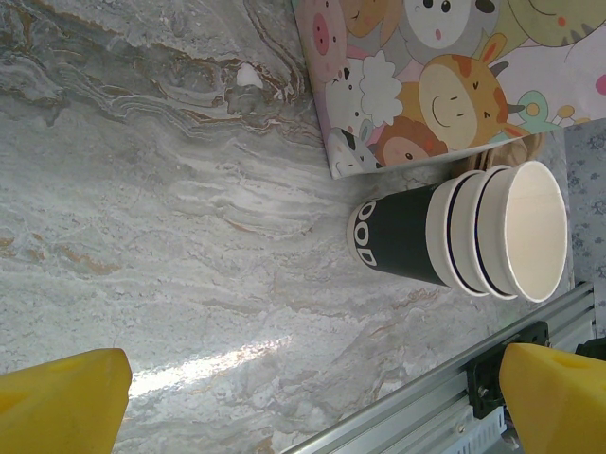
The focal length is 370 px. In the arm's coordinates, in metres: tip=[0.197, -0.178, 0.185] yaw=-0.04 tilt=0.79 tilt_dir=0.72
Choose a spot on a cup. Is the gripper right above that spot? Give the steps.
Cup: at (523, 224)
Where the gripper would land: (150, 296)
Error right in the picture ≈ 0.199 m
Error up in the picture ≈ 0.047 m
Picture right, in the arm's axes = (cos(yaw), sin(yaw)) = (cos(-0.04), sin(-0.04)) = (0.999, -0.040)
Picture up, in the arm's axes = (-sin(yaw), cos(yaw)) = (0.040, 0.999)
Move = error right × picture right + error up × picture up = 0.199 × (0.999, -0.040) + 0.047 × (0.040, 0.999) = (0.201, 0.039) m
Target = tip + move = (0.197, -0.178) + (0.201, 0.039) = (0.398, -0.139) m
Distance to move = √(0.201² + 0.039²) = 0.205 m
Lined up (within 0.02 m)? 0.205 ≥ 0.02, so no
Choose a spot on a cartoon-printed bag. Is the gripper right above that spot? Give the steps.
Cartoon-printed bag: at (419, 80)
Where the gripper would land: (150, 296)
Error right in the picture ≈ 0.116 m
Error up in the picture ≈ 0.127 m
Picture right, in the arm's axes = (cos(yaw), sin(yaw)) = (cos(-0.04), sin(-0.04)) = (0.999, -0.040)
Picture up, in the arm's axes = (-sin(yaw), cos(yaw)) = (0.040, 0.999)
Move = error right × picture right + error up × picture up = 0.116 × (0.999, -0.040) + 0.127 × (0.040, 0.999) = (0.121, 0.122) m
Target = tip + move = (0.197, -0.178) + (0.121, 0.122) = (0.318, -0.056) m
Distance to move = √(0.121² + 0.122²) = 0.172 m
Lined up (within 0.02 m)? 0.172 ≥ 0.02, so no
